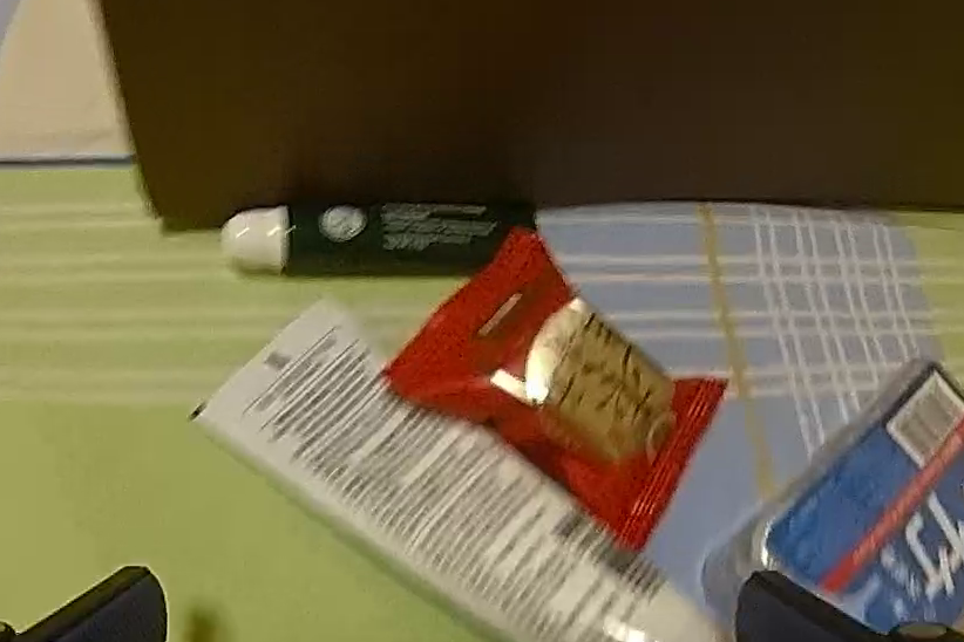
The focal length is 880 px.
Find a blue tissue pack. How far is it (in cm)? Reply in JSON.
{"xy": [902, 509], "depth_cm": 18.0}
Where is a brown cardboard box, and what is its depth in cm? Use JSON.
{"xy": [585, 16], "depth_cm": 17.2}
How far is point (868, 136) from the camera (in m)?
0.222
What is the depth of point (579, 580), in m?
0.169
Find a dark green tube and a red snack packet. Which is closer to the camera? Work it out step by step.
Dark green tube: at (385, 230), depth ≈ 21.9 cm
Red snack packet: at (563, 382), depth ≈ 18.6 cm
Comparison: 18.6 < 21.9
Closer: red snack packet
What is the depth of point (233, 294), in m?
0.217
